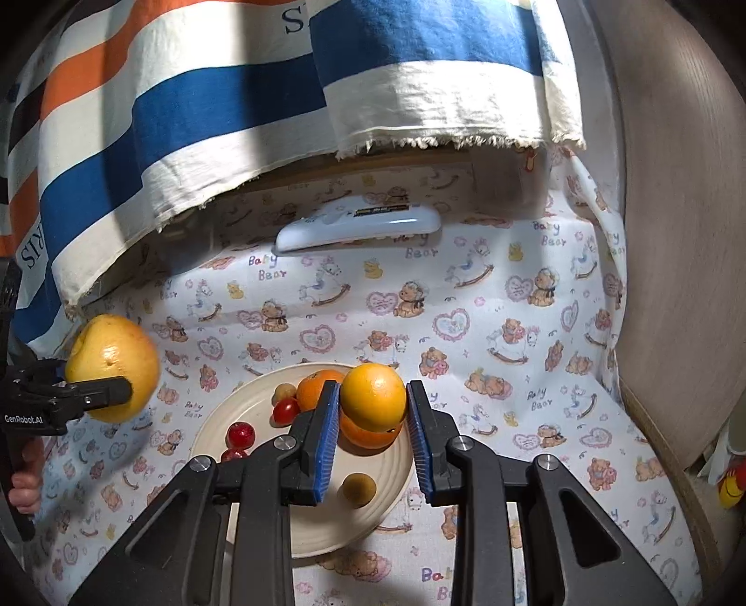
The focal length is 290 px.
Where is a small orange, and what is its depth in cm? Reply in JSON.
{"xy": [309, 388], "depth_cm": 23.1}
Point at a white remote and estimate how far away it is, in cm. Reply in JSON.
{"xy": [350, 217], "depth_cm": 22.1}
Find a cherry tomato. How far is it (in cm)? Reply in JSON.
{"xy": [239, 436], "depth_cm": 21.5}
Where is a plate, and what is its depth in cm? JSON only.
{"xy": [322, 529], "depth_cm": 15.3}
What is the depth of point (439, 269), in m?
0.241
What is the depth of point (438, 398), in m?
0.256
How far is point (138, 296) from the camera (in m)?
0.255
